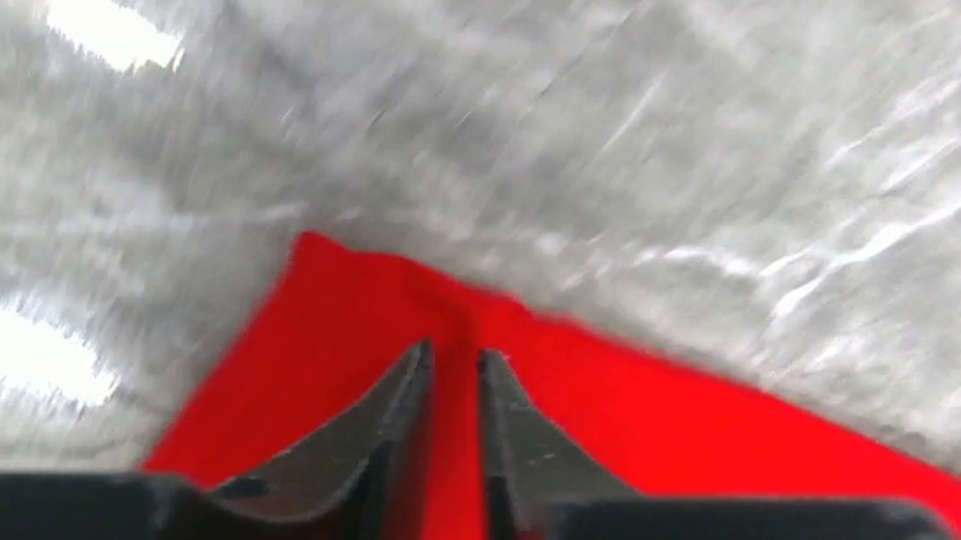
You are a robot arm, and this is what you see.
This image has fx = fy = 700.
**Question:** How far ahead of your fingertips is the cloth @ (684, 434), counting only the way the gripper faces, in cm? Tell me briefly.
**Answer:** The approach-axis offset between the TCP and the cloth @ (684, 434) is 3.1 centimetres.

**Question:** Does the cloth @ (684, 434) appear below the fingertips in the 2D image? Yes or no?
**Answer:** Yes.

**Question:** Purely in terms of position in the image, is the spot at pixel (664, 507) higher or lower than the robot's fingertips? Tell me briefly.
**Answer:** The spot at pixel (664, 507) is lower in the image.

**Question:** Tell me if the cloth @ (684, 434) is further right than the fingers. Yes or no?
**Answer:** yes

